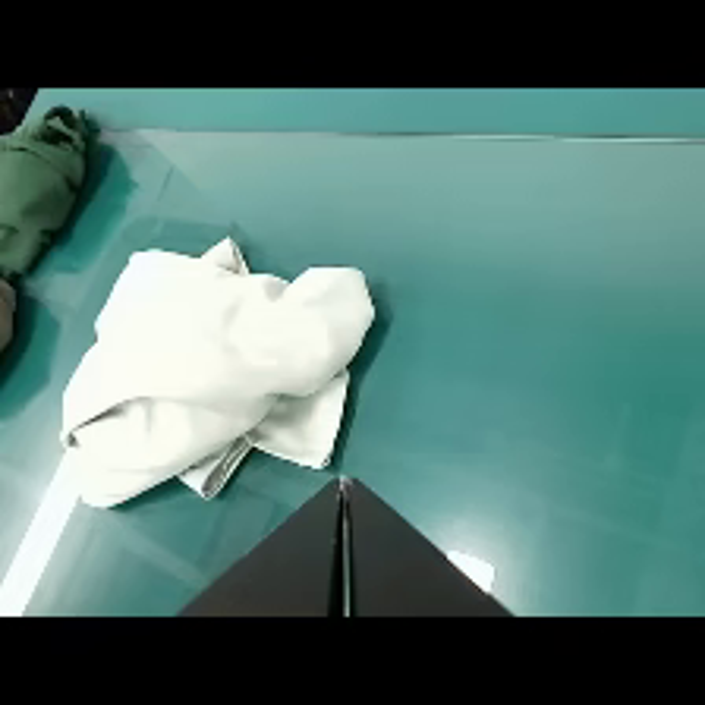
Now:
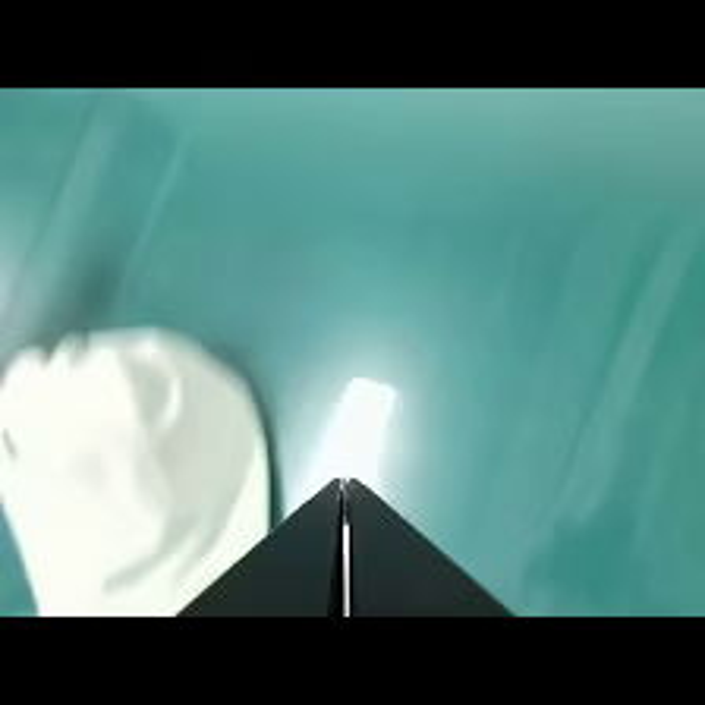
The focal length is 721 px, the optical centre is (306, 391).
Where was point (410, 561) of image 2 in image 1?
on the gripper
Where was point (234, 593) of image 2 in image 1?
on the gripper
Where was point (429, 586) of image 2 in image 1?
on the gripper
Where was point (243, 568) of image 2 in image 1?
on the gripper
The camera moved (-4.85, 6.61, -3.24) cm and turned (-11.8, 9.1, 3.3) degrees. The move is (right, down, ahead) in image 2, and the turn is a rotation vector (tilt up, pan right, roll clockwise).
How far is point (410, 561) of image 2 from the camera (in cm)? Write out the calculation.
Match in image 1: it moves with the camera, so can't triangulate
Estimated depth ≈ 12.4 cm
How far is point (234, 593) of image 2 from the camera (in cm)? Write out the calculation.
Match in image 1: it moves with the camera, so can't triangulate
Estimated depth ≈ 11.0 cm
